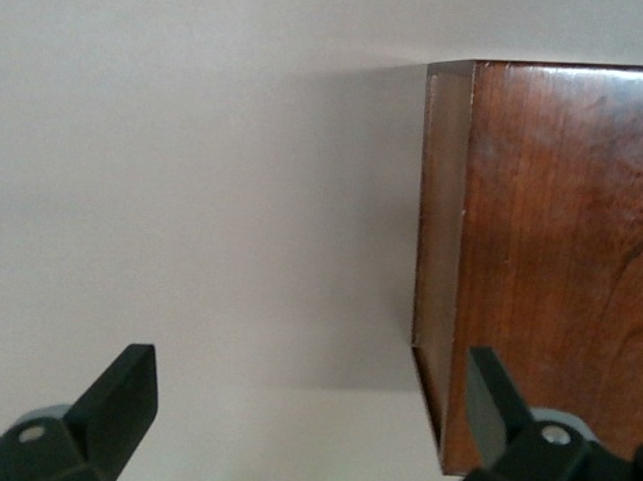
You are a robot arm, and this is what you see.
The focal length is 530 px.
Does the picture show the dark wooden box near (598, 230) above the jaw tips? yes
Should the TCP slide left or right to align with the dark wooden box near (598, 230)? right
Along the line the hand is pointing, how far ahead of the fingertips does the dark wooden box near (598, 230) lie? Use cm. about 24.5 cm
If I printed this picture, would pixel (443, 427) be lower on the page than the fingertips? yes
